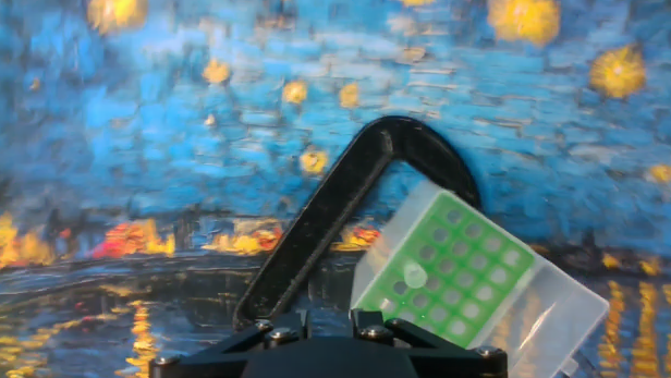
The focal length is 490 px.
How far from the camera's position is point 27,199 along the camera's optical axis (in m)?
0.52

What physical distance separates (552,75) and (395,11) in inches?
6.44

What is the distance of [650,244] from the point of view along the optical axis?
0.49m

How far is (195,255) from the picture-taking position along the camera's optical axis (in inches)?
20.29

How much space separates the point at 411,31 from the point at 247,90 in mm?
171

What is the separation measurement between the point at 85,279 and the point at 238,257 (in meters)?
0.16

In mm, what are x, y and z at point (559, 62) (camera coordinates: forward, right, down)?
(473, 215, -121)

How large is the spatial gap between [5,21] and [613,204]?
631 mm

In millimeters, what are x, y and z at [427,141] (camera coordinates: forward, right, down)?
(479, 90, -47)

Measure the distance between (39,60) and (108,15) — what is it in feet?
0.28

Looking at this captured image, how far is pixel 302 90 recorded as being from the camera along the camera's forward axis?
19.19 inches

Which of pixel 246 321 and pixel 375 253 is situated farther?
pixel 246 321

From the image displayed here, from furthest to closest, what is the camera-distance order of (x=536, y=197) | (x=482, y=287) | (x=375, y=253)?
1. (x=536, y=197)
2. (x=375, y=253)
3. (x=482, y=287)

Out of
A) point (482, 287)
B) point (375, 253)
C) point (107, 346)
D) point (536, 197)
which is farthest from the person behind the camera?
point (107, 346)

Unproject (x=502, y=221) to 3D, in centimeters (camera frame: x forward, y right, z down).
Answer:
(49.6, 16.8, 3.3)

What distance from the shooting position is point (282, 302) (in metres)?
0.51

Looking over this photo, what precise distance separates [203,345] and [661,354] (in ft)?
1.57

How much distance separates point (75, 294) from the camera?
1.727 ft

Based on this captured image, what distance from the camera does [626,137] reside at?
47.9 centimetres

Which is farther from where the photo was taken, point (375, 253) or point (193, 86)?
point (193, 86)

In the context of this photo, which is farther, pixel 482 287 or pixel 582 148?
pixel 582 148

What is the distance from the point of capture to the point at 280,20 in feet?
1.57

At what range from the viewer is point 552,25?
469 millimetres
